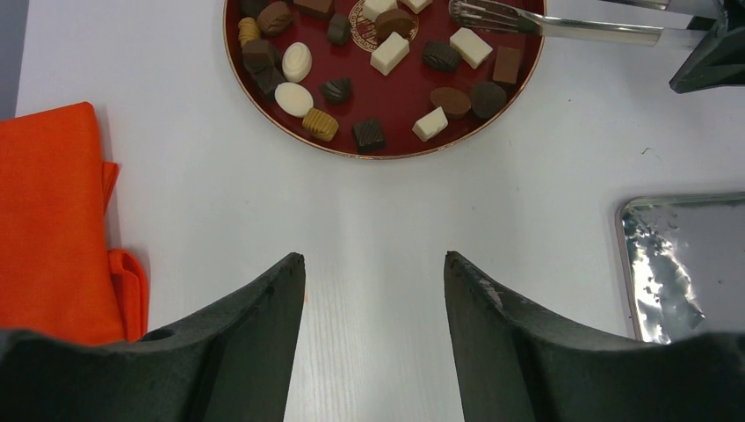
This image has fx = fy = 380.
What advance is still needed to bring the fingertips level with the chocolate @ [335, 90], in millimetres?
218 millimetres
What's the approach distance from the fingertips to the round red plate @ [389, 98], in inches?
8.9 inches
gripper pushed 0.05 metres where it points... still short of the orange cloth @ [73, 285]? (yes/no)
yes
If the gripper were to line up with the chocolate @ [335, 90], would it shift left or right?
left
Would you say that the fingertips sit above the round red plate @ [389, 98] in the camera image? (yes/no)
no
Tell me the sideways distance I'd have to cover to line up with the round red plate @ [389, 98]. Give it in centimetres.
1.4 centimetres right
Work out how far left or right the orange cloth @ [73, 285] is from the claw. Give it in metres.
0.253 metres left
